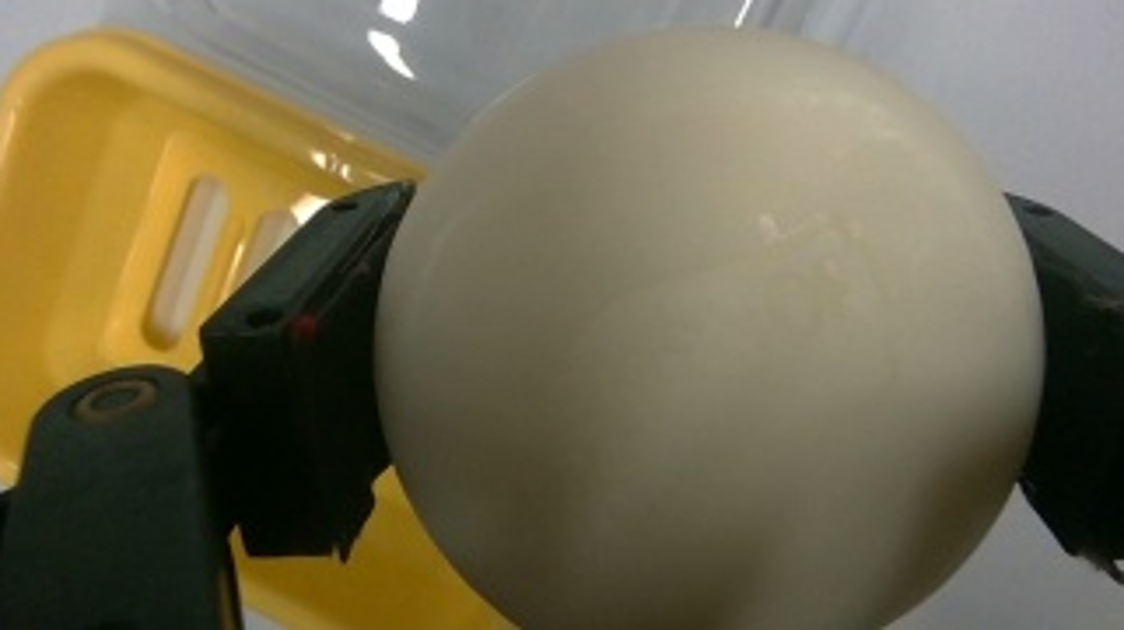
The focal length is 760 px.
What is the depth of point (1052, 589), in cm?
16.8
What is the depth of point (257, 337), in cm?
6.5
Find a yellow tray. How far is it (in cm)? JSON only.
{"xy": [152, 173], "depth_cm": 16.3}
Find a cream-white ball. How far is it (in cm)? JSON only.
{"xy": [709, 320], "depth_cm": 6.6}
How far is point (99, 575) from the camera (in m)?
0.048
